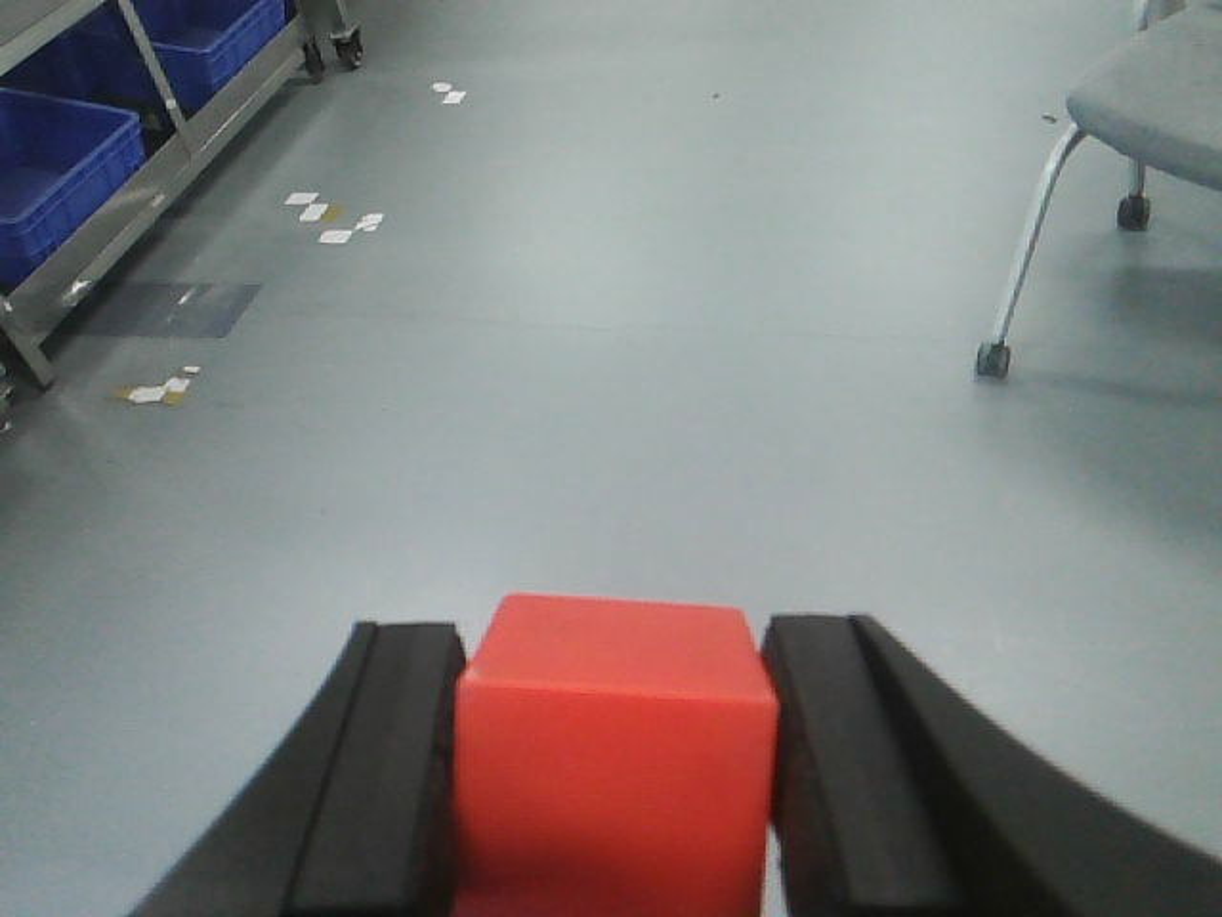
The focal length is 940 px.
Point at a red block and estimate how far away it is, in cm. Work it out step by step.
Location: (617, 721)
Edge pixels: (457, 756), (772, 756)
Size in the image = 772 − 457 = 315 px
True size ≈ 3.3 cm
Depth = focal length × true size ÷ size in the image = 940 × 3.3 ÷ 315 = 9.8 cm
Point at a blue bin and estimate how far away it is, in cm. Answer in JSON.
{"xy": [86, 151], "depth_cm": 200.2}
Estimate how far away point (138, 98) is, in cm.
212.6
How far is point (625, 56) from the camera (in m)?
2.435
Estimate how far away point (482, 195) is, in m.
2.040
